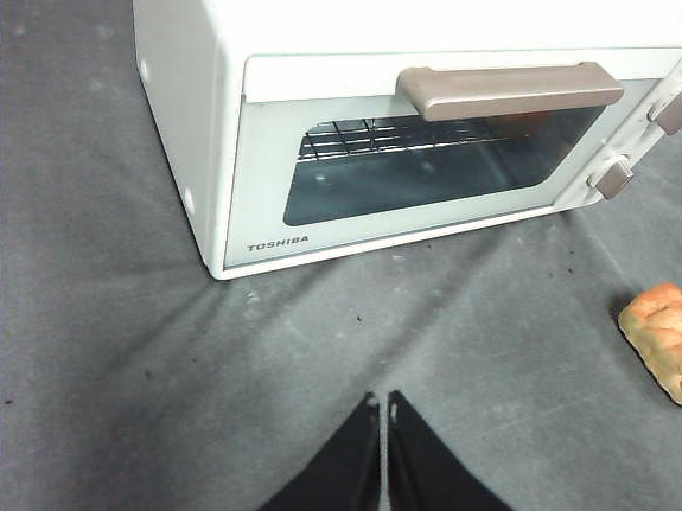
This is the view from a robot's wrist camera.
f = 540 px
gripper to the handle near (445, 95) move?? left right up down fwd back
2.8 centimeters to the right, 6.4 centimeters up and 15.1 centimeters forward to reach the handle.
